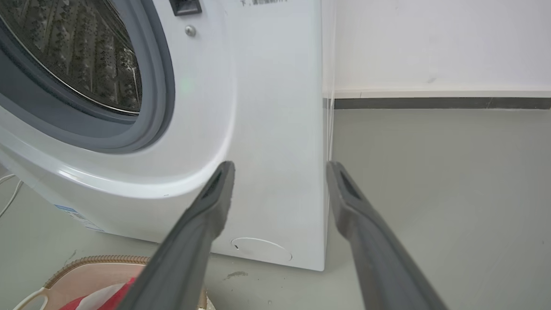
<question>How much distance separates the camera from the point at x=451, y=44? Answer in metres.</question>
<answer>0.633 metres.</answer>
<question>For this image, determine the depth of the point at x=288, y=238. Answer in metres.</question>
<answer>0.366 metres.</answer>
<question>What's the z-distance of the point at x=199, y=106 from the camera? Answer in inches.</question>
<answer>9.3 inches.</answer>
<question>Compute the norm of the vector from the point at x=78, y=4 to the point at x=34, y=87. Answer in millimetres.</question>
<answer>317 millimetres.</answer>
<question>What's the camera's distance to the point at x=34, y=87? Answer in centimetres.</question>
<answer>34.2 centimetres.</answer>
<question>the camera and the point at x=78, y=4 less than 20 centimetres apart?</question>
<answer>No.</answer>
